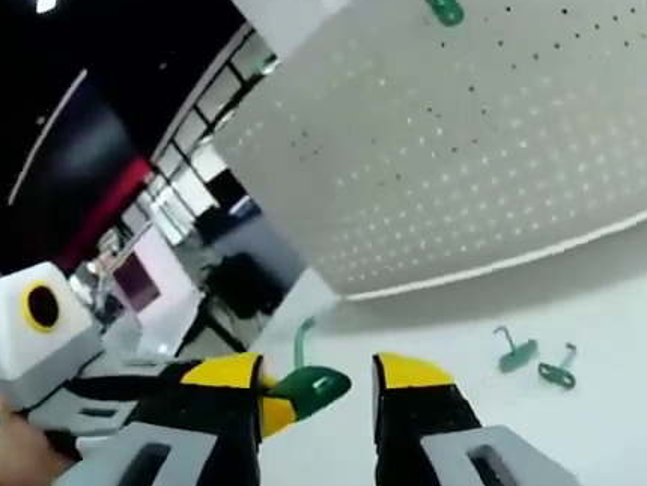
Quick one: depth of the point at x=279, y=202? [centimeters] 49.4 centimeters
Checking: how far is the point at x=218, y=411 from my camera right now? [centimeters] 6.9 centimeters
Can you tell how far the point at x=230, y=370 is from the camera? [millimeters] 93 millimeters
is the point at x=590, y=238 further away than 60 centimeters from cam nope
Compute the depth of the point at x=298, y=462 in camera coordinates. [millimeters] 330 millimeters
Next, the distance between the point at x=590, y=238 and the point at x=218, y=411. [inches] 16.3 inches
